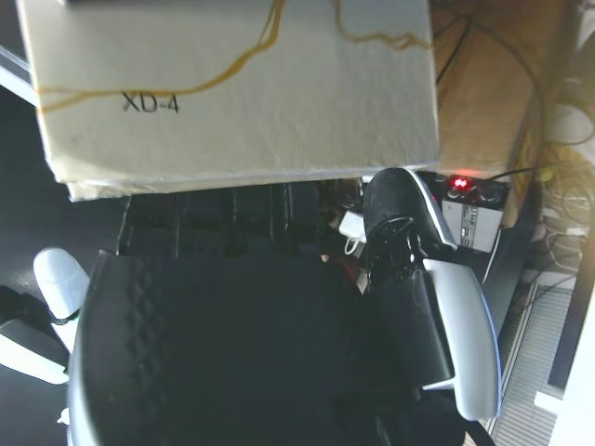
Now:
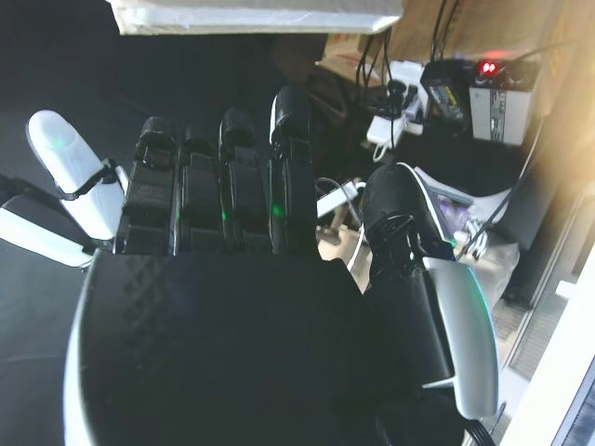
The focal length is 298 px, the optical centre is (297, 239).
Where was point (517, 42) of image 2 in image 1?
[486, 164]
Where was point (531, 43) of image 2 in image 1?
[500, 166]
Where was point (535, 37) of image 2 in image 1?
[503, 162]
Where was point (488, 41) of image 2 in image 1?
[459, 159]
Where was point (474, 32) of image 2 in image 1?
[446, 149]
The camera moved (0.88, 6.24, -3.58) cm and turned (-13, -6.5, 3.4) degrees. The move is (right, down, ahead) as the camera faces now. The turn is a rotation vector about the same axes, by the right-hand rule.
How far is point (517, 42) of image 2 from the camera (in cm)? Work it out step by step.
Match in image 1: (486, 164)
Lens distortion: too large to triangulate
Depth by eye ≈ 42.8 cm
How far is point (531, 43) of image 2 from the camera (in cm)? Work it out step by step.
Match in image 1: (500, 166)
Lens distortion: too large to triangulate
Depth by eye ≈ 41.5 cm
